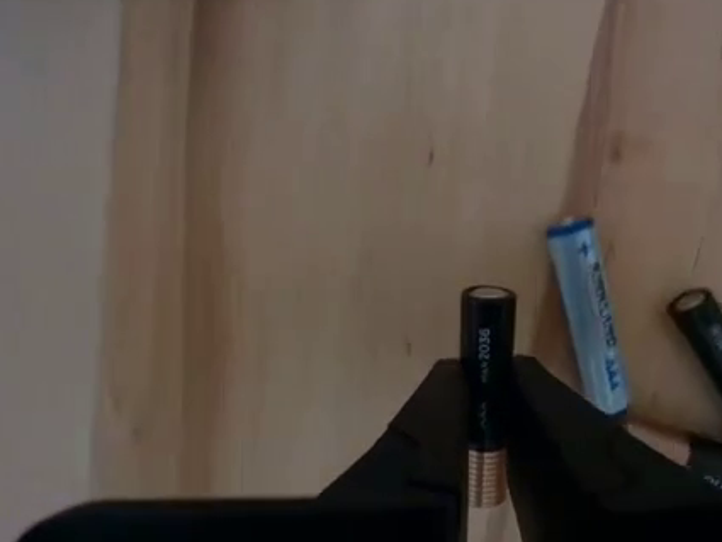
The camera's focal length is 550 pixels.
* **depth reading for the spot at column 28, row 507:** 13.0 centimeters
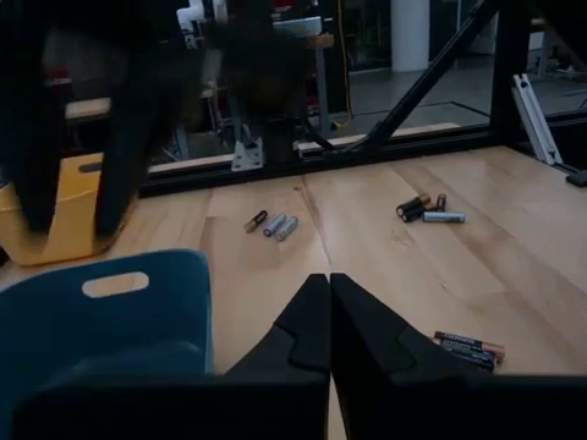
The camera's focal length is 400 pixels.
* **depth reading for the spot at column 53, row 247:** 44.2 centimeters
